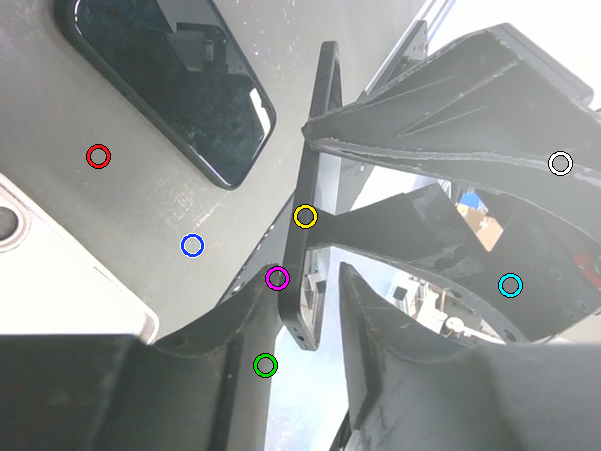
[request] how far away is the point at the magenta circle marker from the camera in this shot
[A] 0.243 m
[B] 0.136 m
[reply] [B]
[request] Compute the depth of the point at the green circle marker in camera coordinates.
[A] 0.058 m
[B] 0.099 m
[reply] [B]
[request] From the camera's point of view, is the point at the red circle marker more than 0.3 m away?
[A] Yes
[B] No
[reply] [B]
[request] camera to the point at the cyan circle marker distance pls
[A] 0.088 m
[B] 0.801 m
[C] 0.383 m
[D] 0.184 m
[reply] [D]
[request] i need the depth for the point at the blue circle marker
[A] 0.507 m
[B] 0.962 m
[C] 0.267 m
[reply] [C]
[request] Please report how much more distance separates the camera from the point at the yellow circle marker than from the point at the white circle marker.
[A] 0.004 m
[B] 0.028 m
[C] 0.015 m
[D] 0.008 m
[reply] [B]
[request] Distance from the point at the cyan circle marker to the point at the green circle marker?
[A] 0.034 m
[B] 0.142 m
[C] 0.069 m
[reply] [B]
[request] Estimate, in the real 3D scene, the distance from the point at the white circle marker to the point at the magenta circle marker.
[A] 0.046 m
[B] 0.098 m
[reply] [B]
